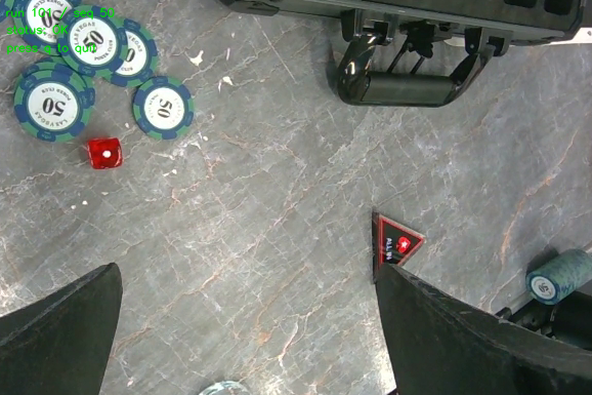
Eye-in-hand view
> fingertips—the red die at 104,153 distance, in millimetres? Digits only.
152
